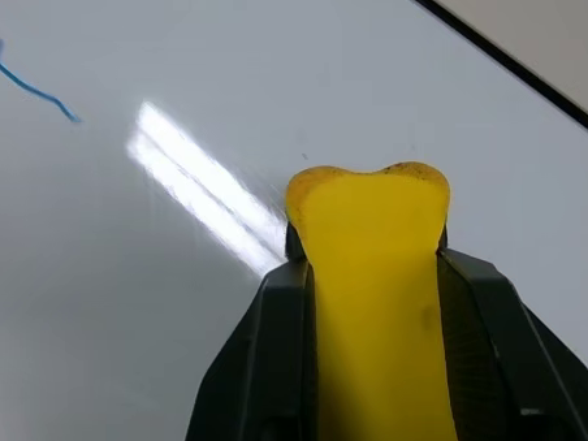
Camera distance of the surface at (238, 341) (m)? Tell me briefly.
0.071 meters.
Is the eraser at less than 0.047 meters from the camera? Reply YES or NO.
NO
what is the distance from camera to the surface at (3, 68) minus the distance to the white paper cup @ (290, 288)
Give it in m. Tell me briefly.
No white paper cup in view, so I can't say.
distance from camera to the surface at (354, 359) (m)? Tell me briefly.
0.091 meters from the camera.
